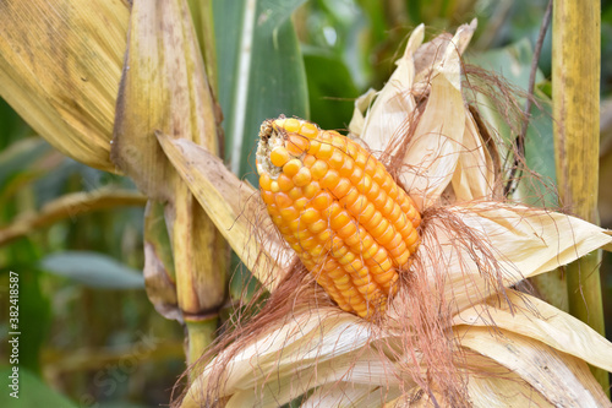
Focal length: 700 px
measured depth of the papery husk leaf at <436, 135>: 28.9 cm
